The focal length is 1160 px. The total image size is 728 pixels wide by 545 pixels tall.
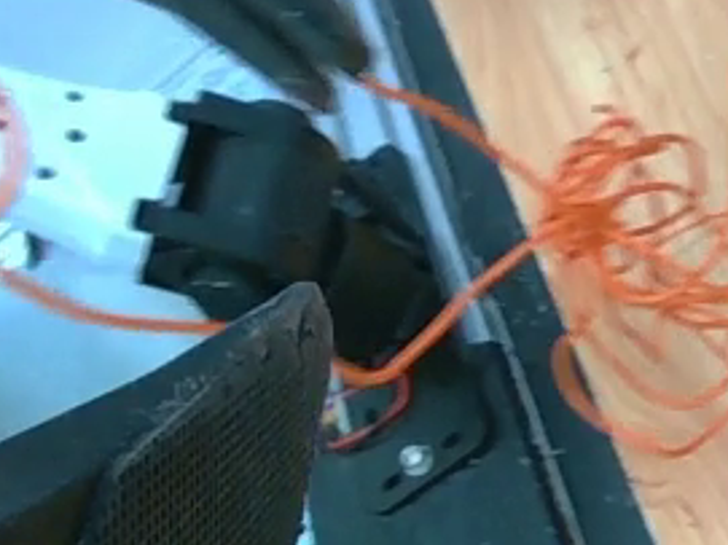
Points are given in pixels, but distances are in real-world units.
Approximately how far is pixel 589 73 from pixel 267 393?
0.473 m

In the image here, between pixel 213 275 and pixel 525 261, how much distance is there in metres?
0.154

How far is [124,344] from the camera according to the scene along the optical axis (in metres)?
0.739

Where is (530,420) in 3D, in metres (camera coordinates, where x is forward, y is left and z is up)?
(0.518, -0.075, -0.065)

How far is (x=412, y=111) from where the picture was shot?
658mm

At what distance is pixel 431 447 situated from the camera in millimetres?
531

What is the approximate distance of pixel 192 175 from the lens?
19.11 inches

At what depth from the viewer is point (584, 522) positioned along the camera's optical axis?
47.4 centimetres

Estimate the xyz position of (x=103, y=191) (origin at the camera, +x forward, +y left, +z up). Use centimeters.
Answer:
(47.2, 9.5, 3.2)

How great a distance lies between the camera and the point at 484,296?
567 millimetres

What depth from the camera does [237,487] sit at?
0.390ft

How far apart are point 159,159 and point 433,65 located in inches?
9.58

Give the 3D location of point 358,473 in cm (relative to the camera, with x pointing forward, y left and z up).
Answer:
(55.7, -0.1, -9.2)

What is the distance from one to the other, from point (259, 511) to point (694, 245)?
391mm

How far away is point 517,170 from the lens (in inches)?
22.57

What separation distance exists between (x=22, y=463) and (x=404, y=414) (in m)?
0.457

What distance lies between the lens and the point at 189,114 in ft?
1.603
